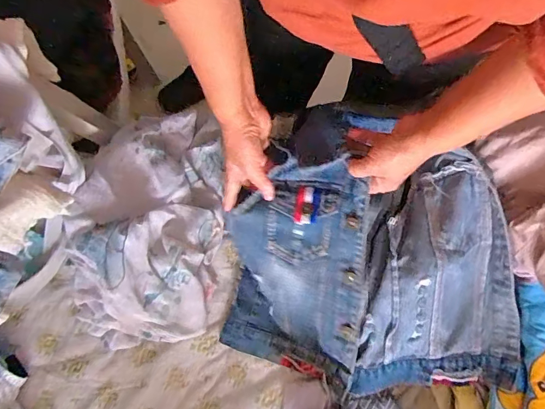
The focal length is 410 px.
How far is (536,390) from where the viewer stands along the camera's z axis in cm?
48.0

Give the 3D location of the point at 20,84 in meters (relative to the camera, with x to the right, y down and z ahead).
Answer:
(-0.206, -0.099, 0.338)

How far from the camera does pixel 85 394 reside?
58.0 cm

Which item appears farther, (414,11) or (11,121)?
(11,121)

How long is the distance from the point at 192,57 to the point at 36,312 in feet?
1.471

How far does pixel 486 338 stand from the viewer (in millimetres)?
527

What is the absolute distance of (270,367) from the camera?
0.594 metres

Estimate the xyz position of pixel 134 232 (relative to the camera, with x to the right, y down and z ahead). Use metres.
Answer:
(-0.179, 0.036, 0.534)

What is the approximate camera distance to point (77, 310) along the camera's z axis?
1.969 ft

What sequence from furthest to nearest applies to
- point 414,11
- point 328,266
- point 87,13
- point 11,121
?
1. point 87,13
2. point 328,266
3. point 11,121
4. point 414,11

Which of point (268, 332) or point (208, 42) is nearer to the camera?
point (208, 42)

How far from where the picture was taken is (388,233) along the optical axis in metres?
0.536

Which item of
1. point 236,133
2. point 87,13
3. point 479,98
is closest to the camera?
point 479,98

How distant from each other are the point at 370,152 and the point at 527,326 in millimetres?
287

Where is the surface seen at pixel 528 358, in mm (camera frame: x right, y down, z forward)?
(310, 186, 500)

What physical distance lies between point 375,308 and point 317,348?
101 millimetres

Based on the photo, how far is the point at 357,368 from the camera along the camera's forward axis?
0.527 meters

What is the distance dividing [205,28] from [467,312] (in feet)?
1.496

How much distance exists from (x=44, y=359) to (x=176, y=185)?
313 mm

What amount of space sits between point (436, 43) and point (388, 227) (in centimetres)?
23.7

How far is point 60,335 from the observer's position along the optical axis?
59.7cm

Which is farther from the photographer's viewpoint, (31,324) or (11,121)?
(31,324)

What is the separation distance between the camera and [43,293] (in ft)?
1.982
